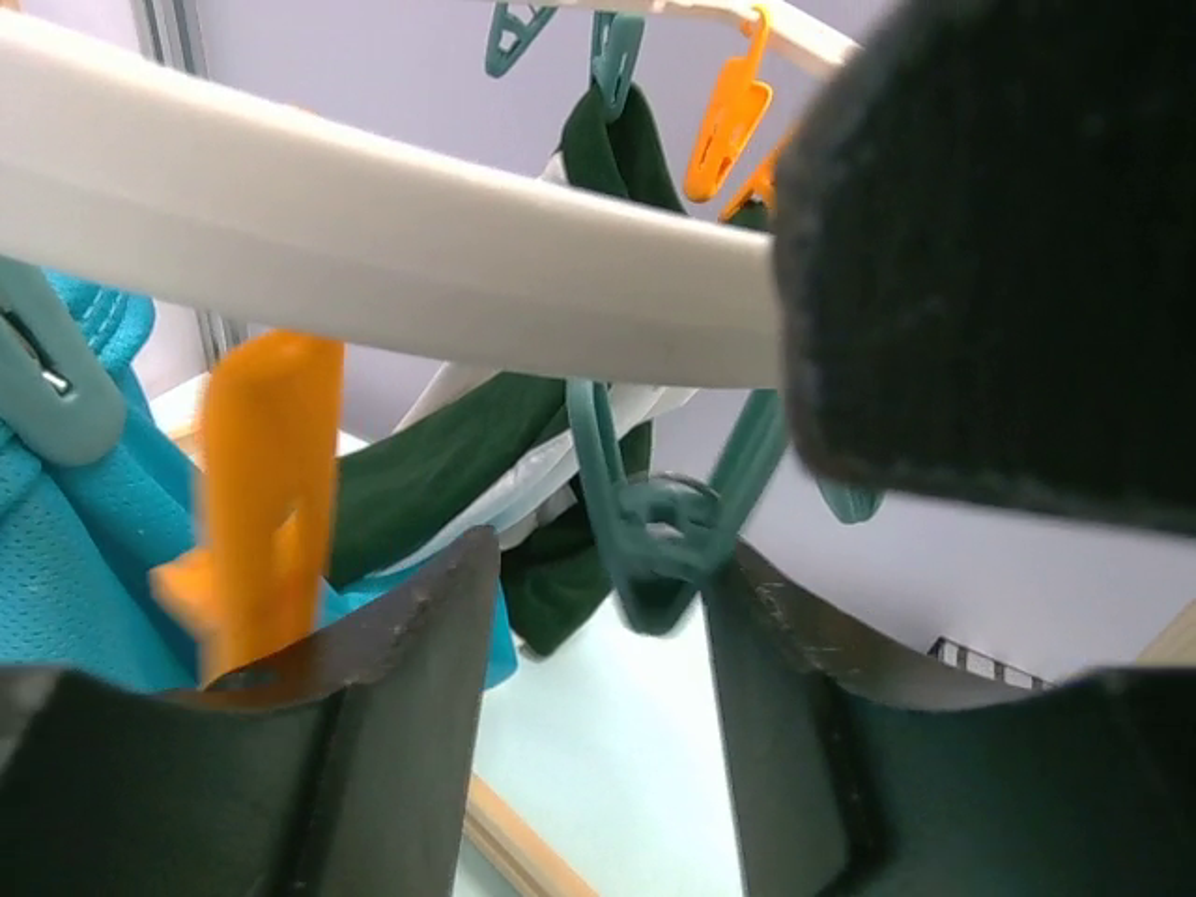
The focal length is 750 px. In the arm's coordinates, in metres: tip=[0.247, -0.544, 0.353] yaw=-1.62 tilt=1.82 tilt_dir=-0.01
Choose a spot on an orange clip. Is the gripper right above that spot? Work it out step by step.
Orange clip: pixel (262, 496)
Spot straight below the gripper: below the picture
Offset right in the picture ≈ -0.043 m
Offset up in the picture ≈ -0.043 m (measured in the arm's xy plane; from this camera angle, the point appears above the landing spot)
Picture right, in the arm's axes = (cos(yaw), sin(yaw)) = (cos(-1.62), sin(-1.62)) = (-0.049, -0.999)
Picture up, in the arm's axes = (-sin(yaw), cos(yaw)) = (0.999, -0.049)
Move = offset right * picture right + offset up * picture up = -0.043 * (-0.049, -0.999) + (-0.043) * (0.999, -0.049) = (-0.041, 0.045) m
Goal = tip + move = (0.247, -0.544) + (-0.041, 0.045) = (0.206, -0.499) m
Length of the move = sqrt((-0.041)^2 + 0.045^2) = 0.061 m
Lined up (within 0.02 m)? 0.061 >= 0.02, so no
